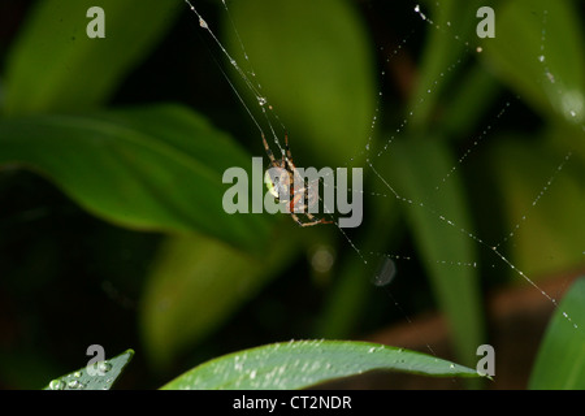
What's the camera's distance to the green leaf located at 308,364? 0.217 meters
